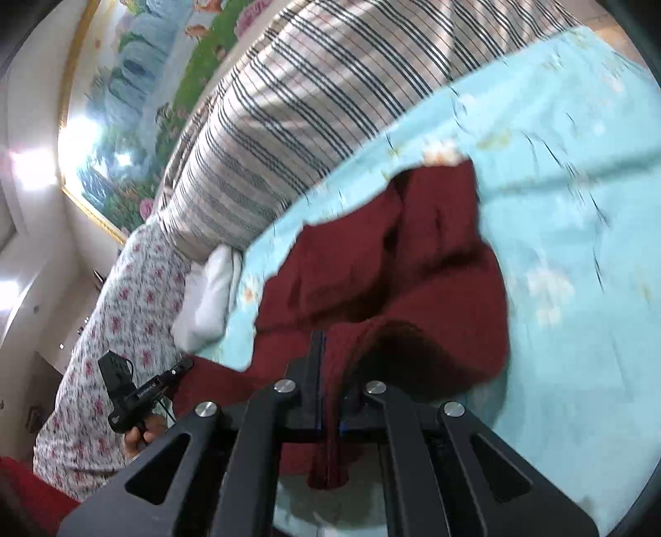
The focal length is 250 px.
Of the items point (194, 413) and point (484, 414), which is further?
point (484, 414)

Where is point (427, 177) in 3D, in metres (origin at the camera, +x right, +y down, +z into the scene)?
(0.146, -0.139, 0.334)

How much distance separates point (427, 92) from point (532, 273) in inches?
18.01

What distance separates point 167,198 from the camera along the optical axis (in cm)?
83.9

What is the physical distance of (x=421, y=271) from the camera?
0.834 ft

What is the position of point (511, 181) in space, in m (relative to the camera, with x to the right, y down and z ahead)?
(0.204, -0.101, 0.214)

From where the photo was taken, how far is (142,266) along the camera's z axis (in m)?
0.728

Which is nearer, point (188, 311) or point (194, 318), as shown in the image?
point (194, 318)

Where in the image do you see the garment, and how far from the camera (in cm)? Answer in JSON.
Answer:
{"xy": [393, 264], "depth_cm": 29.4}

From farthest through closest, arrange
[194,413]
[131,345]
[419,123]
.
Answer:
1. [131,345]
2. [419,123]
3. [194,413]

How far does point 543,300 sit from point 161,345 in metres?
0.927

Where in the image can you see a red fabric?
(29, 491)

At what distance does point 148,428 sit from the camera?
218 mm

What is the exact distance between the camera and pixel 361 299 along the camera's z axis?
0.973 ft

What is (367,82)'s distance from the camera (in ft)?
1.398

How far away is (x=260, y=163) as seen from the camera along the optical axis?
1.904 feet

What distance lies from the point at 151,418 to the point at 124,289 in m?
0.596

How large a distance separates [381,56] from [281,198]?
0.444 metres

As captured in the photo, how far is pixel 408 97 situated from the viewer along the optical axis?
428 millimetres
